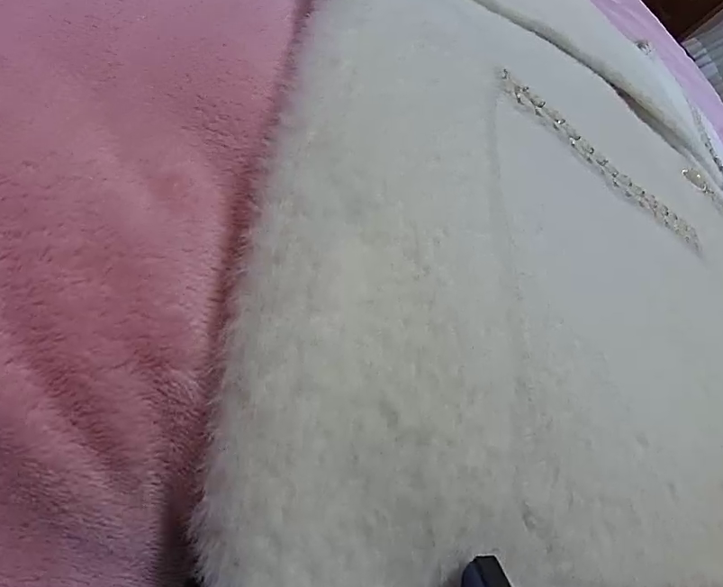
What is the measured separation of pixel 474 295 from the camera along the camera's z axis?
0.137 m

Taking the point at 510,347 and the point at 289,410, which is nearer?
the point at 289,410

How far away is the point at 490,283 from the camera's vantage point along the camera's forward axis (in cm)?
14.2

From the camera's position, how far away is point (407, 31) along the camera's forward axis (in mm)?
192

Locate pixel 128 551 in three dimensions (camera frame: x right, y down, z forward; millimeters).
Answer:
(-39, 41, 79)

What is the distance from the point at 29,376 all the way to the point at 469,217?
11.5 centimetres

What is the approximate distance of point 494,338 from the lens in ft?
0.440

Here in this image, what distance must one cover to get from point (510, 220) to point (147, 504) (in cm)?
12.5

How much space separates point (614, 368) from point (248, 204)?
11.4cm

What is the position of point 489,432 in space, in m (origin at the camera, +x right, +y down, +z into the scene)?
(0.029, 0.031, 0.121)

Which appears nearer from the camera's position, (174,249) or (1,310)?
(1,310)

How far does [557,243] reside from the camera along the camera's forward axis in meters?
0.168

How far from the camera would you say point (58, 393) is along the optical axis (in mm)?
81

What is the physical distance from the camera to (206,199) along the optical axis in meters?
0.117

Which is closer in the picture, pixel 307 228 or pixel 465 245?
pixel 307 228

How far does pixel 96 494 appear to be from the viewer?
7.8cm

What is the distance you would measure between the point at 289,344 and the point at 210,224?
0.032 m

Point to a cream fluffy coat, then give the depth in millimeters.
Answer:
[480, 323], 134 millimeters
